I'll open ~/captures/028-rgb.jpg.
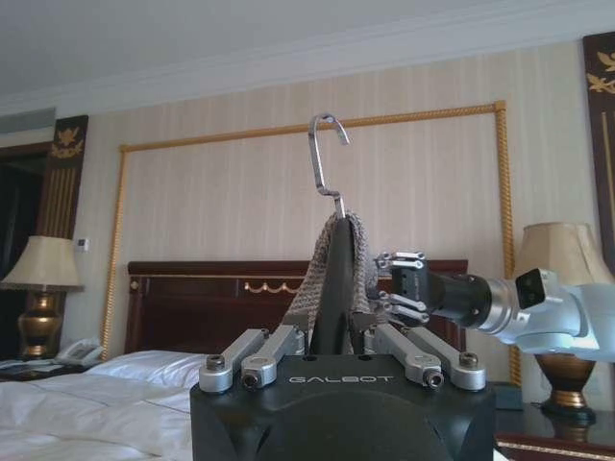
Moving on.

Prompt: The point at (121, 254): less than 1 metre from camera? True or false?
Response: false

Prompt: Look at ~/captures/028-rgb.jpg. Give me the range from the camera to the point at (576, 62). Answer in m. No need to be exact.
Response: ~1.8 metres

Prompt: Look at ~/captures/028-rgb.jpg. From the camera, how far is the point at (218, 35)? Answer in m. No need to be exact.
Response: ~2.2 metres

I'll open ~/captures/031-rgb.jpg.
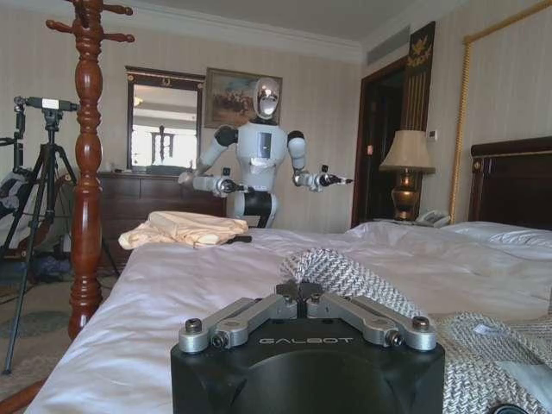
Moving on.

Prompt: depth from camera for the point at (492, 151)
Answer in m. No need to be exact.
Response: ~2.2 metres

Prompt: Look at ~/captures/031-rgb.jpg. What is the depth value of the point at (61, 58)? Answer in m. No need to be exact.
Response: ~3.1 metres

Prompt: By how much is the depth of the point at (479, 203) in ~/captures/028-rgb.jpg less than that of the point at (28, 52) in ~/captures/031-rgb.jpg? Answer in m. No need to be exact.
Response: 1.2 metres

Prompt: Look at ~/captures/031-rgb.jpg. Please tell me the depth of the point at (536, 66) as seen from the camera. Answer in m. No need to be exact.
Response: ~2.0 metres

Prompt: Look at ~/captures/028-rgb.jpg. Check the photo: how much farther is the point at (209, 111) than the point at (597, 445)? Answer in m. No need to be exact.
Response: ~1.3 metres

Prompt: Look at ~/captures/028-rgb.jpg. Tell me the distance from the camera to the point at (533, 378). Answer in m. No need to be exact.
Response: ~1.7 metres

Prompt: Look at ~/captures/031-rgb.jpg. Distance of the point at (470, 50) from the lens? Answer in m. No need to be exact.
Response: ~2.4 metres

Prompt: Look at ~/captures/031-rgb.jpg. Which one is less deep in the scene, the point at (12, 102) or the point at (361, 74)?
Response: the point at (12, 102)

